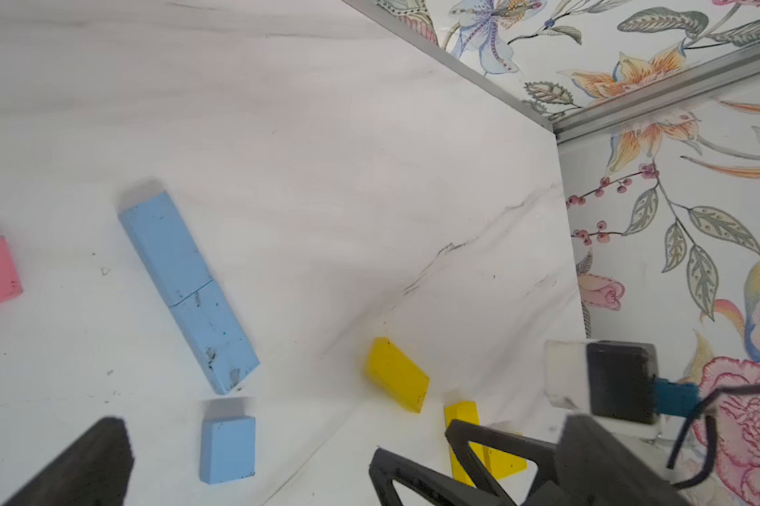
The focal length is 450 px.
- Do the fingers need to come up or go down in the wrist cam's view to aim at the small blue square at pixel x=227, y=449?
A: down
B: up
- A
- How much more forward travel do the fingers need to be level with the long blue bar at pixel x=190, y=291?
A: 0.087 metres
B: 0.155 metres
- B
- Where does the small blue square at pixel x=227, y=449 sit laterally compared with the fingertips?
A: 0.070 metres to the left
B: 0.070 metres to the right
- A
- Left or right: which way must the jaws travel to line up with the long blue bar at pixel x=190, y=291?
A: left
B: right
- A
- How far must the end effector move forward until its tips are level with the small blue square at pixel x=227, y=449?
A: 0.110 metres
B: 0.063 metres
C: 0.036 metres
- A
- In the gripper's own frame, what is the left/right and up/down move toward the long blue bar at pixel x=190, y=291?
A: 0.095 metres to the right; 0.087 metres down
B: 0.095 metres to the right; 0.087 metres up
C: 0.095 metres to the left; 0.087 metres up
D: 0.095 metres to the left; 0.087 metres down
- D
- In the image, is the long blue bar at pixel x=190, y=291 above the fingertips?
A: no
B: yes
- B
